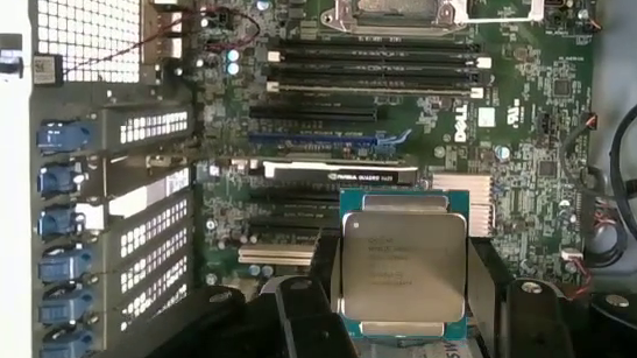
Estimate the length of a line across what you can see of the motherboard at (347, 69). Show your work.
Physical size: about 28.6 cm
Opposite edges: (192, 69), (591, 69)
Apparent size = 591 - 192 = 399 px
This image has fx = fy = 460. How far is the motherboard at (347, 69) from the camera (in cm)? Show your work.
Distance = focal length * physical size / apparent size = 460 * 28.6 / 399 = 33.0 cm
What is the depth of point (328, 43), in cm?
32.3
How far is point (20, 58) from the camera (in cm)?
18.1
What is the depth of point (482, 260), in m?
0.14
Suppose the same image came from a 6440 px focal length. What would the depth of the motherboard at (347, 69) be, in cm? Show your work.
Distance = focal length * physical size / apparent size = 6440 * 28.6 / 399 = 461.6 cm
